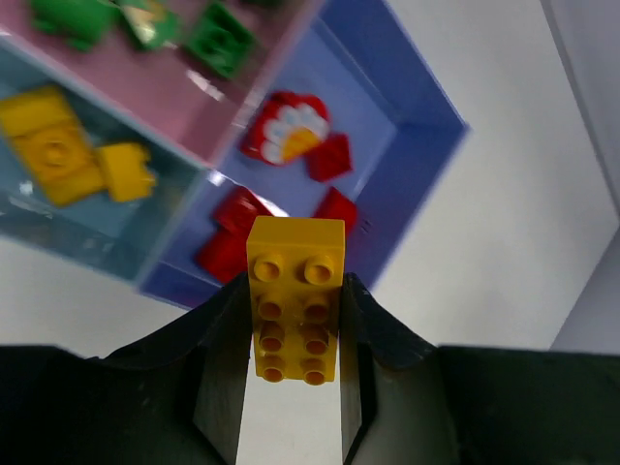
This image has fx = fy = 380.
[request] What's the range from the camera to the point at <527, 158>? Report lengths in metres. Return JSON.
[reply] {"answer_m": 0.513}
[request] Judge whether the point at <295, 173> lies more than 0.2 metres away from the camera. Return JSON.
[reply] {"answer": true}
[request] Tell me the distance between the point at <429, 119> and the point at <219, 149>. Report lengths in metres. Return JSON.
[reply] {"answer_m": 0.205}
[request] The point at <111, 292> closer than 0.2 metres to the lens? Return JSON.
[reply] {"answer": false}
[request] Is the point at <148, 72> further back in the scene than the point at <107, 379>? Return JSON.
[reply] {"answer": true}
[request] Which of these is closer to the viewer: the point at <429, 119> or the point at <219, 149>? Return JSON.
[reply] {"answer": "point at <219, 149>"}
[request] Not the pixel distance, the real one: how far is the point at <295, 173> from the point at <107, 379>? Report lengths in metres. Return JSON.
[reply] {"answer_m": 0.277}
